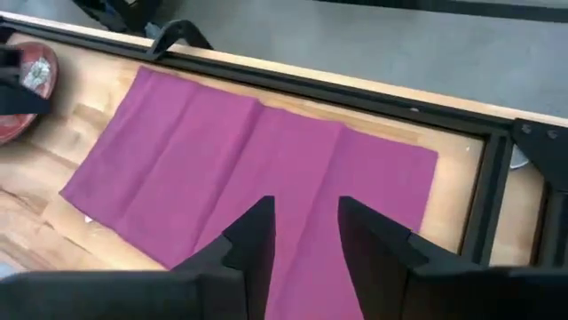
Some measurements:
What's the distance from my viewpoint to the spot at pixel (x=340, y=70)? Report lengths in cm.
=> 129.5 cm
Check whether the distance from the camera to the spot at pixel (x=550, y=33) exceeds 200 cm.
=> No
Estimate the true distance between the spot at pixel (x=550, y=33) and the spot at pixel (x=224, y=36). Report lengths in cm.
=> 144.6 cm
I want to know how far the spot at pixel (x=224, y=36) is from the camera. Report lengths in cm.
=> 155.4 cm
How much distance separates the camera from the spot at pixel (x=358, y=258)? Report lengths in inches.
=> 3.4 in
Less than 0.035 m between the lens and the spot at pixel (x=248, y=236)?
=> No
